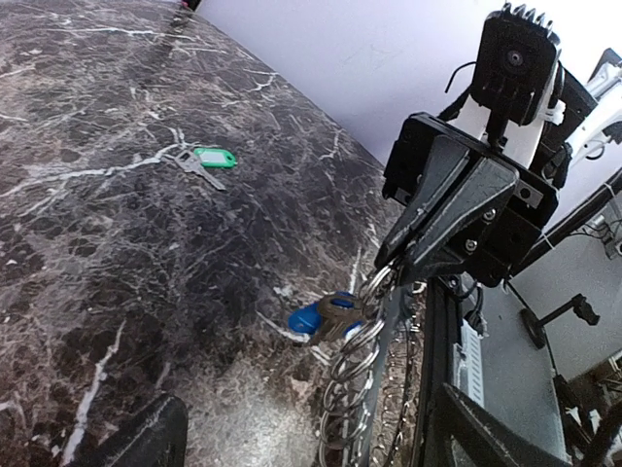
the point at (152, 17) observed depth: 45 cm.
farther of the point at (545, 57) and the point at (116, 135): The point at (116, 135).
depth reading for the point at (232, 122): 38 cm.
measured depth of the point at (267, 373): 21 cm.
camera proximity the point at (465, 29) vs the point at (142, 104): The point at (142, 104).
the point at (545, 57) ↔ the point at (116, 135) distance: 30 cm.
